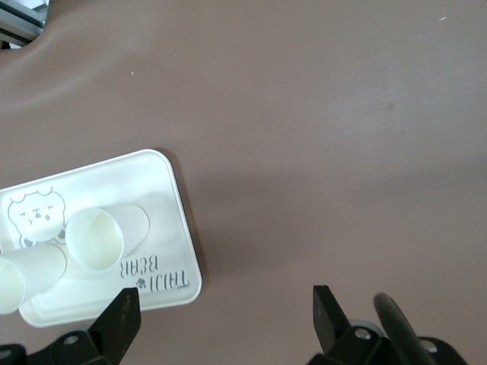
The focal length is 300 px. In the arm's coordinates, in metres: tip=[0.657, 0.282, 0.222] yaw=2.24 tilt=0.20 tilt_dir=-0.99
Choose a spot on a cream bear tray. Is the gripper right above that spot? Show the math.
Cream bear tray: pixel (36, 208)
Going straight down, the gripper lands at: (269, 212)
Gap right in the picture ≈ -0.358 m
Gap up in the picture ≈ -0.003 m
Picture right, in the arm's axes = (cos(yaw), sin(yaw)) = (cos(2.24), sin(2.24)) = (-0.620, 0.784)
Picture up, in the arm's axes = (-sin(yaw), cos(yaw)) = (-0.784, -0.620)
Move = gap right · picture right + gap up · picture up = -0.358 · (-0.620, 0.784) + (-0.003) · (-0.784, -0.620) = (0.224, -0.279) m
Goal = tip + move = (0.657, 0.282) + (0.224, -0.279) = (0.881, 0.003) m
Distance to move = √(0.224² + (-0.279)²) = 0.358 m
Lined up (within 0.02 m)? 0.358 ≥ 0.02, so no
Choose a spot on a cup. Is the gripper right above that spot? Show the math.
Cup: pixel (103, 233)
Going straight down, the gripper lands at: (269, 212)
Gap right in the picture ≈ -0.219 m
Gap up in the picture ≈ -0.028 m
Picture right, in the arm's axes = (cos(yaw), sin(yaw)) = (cos(2.24), sin(2.24)) = (-0.620, 0.784)
Picture up, in the arm's axes = (-sin(yaw), cos(yaw)) = (-0.784, -0.620)
Move = gap right · picture right + gap up · picture up = -0.219 · (-0.620, 0.784) + (-0.028) · (-0.784, -0.620) = (0.158, -0.154) m
Goal = tip + move = (0.657, 0.282) + (0.158, -0.154) = (0.815, 0.128) m
Distance to move = √(0.158² + (-0.154)²) = 0.221 m
Lined up (within 0.02 m)? 0.221 ≥ 0.02, so no
